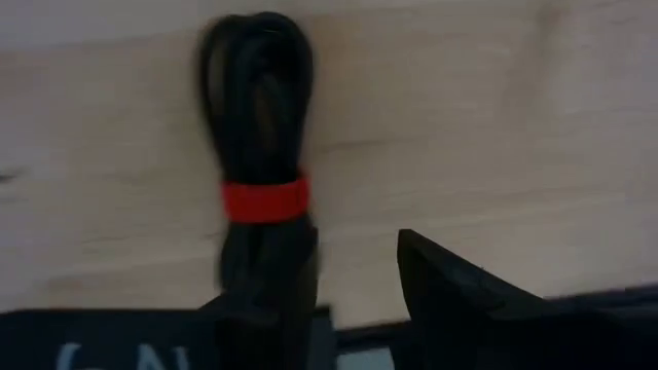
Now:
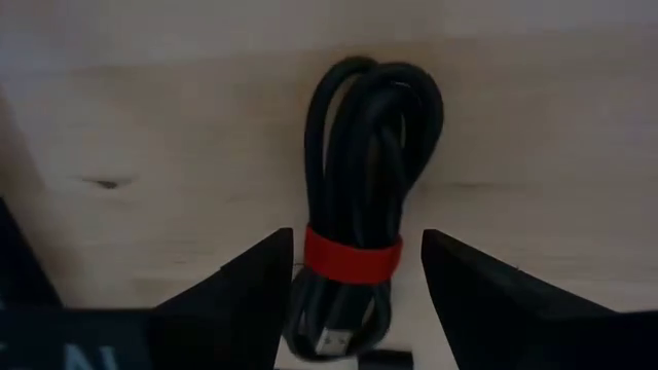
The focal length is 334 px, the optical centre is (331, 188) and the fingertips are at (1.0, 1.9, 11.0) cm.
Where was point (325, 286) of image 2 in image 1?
[248, 235]
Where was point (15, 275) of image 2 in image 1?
out of view
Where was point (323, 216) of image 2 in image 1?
[230, 164]
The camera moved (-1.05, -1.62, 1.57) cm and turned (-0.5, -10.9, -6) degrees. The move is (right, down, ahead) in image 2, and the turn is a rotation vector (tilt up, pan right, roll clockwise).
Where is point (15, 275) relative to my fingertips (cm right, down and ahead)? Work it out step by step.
Match in image 1: out of view, so can't triangulate
Estimated depth ≈ 17.9 cm
Right of the camera ≈ -17.1 cm
Down from the camera ≈ 4.8 cm
From the fingertips = (right, down, depth) - fingertips = (-17.1, 4.8, 17.9) - (1.0, 1.9, 11.0) = (-18.1, 2.9, 6.9) cm
Between the fingers? no
